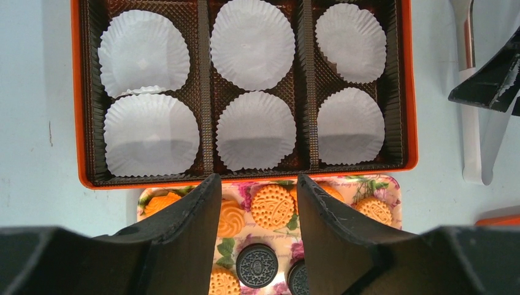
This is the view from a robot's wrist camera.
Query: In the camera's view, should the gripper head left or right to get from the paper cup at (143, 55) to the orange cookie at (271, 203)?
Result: Right.
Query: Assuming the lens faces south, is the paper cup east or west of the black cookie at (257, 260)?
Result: East.
